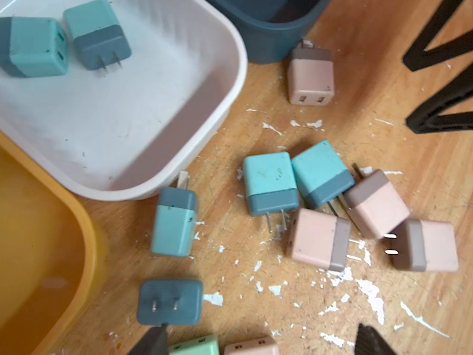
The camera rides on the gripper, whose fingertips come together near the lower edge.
tcp to the white tray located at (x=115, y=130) along the approach axis, how far
(A) 11 centimetres
(B) 18 centimetres
(C) 6 centimetres
(B)
What two moves in the plane normal to the approach direction would put the TCP in line with the white tray?
(A) 13 centimetres to the left and 1 centimetre up
(B) 13 centimetres to the right and 1 centimetre up
(A)
Distance from the end of the fingers to the teal plug located at (x=29, y=42), please.
(A) 17 centimetres
(B) 6 centimetres
(C) 28 centimetres
(D) 10 centimetres
(C)
